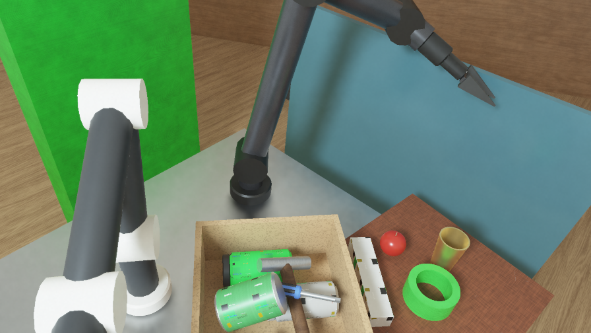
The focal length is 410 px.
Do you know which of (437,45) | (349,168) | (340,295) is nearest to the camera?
(340,295)

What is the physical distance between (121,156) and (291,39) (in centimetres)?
38.4

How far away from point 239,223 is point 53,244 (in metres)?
0.429

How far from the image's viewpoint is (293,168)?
1.181m

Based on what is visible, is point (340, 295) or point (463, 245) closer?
point (340, 295)

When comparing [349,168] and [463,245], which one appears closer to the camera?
[463,245]

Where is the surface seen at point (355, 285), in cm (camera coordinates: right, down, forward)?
(11.2, 22.0, 76.1)

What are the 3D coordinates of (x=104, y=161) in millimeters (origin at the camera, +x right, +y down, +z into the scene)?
(-271, -7, 584)

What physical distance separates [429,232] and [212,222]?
548mm

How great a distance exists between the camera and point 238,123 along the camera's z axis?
9.200 feet

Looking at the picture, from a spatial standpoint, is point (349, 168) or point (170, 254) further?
point (349, 168)

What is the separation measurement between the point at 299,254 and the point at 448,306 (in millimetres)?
331

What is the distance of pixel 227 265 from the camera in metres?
0.825

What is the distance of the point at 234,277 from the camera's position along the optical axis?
32.28 inches

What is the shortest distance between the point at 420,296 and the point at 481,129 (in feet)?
1.501

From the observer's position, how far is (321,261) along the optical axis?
3.075 ft

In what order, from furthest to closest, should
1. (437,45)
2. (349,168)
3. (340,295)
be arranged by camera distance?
(349,168) → (437,45) → (340,295)

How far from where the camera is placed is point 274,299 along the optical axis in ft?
2.236

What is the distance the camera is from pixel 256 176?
39.27 inches

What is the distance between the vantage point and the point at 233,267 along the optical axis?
82.2 centimetres

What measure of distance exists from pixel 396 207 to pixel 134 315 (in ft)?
2.219

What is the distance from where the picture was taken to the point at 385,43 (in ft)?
3.604

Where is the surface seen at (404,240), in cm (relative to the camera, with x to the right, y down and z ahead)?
(25.0, 17.1, 94.7)
